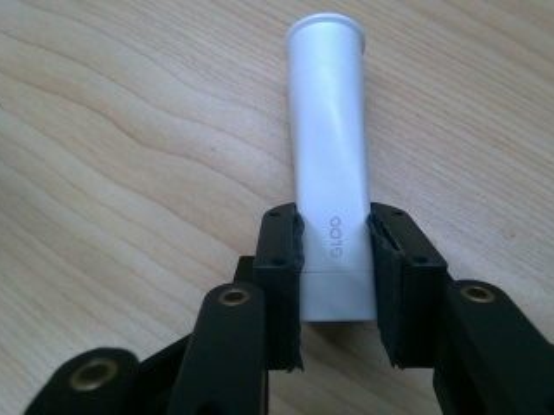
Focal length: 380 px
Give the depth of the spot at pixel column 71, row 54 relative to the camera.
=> 144 mm.
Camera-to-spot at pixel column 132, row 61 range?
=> 142 mm.
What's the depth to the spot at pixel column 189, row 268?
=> 116 mm.
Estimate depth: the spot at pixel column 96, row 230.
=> 121 mm.
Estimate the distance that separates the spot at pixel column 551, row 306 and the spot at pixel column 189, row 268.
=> 111 mm.
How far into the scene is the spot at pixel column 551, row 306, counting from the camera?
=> 109 mm.
